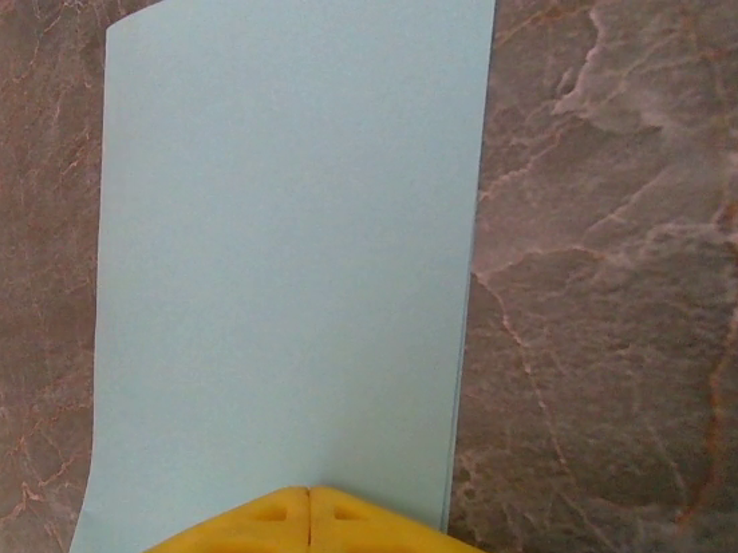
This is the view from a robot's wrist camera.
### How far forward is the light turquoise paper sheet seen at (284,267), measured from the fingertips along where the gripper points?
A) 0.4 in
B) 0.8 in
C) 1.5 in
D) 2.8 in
B)

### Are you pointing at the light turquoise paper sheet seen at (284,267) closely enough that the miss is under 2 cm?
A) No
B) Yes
A)

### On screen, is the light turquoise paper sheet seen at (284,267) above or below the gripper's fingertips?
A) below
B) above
B)

